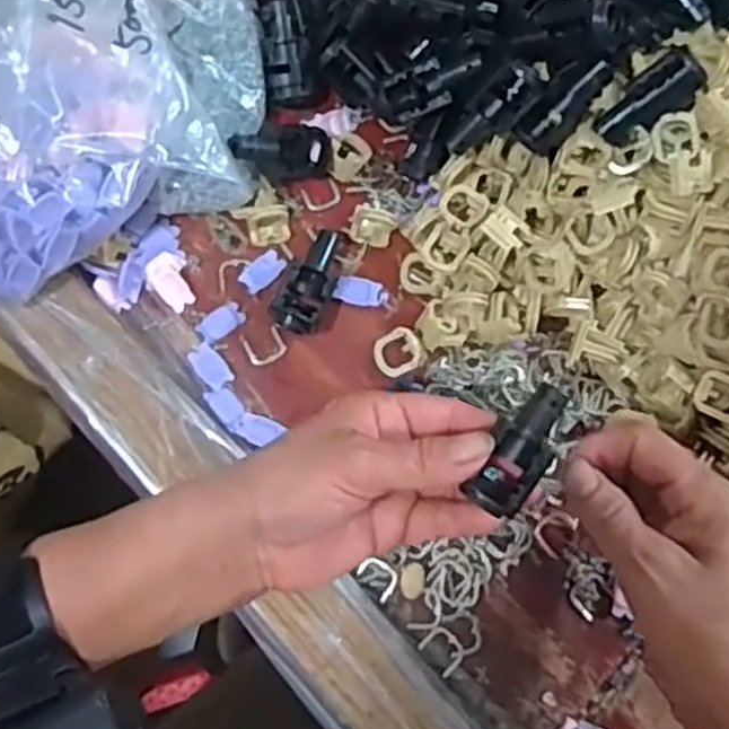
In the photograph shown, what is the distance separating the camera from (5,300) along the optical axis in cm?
41.2

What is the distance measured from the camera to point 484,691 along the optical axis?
1.367 feet

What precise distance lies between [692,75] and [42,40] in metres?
0.300

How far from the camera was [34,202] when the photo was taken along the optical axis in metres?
0.380

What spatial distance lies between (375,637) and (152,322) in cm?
18.8

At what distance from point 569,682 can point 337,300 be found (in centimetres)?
21.1

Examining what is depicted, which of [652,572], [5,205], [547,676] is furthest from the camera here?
[547,676]

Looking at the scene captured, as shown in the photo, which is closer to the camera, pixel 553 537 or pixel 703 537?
pixel 703 537

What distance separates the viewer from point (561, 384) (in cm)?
43.9

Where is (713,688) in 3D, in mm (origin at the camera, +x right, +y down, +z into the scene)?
(121, 112, 320)

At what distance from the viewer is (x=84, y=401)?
41.2 cm

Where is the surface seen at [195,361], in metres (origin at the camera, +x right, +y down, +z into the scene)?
(-0.086, -0.002, 0.433)

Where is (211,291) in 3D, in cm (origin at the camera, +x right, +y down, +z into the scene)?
(-8.0, -3.9, 44.2)

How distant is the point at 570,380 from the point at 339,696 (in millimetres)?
186

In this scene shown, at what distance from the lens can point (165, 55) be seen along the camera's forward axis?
37.2cm

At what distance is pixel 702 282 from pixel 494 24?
6.50 inches

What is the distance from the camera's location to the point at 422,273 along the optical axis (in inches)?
17.77

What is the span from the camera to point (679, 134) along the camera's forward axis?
16.82 inches

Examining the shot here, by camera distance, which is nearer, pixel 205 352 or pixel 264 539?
pixel 264 539

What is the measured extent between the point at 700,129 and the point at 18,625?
371 mm

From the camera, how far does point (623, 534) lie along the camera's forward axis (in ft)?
1.104

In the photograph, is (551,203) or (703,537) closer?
(703,537)

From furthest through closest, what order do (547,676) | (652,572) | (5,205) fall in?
(547,676) → (5,205) → (652,572)
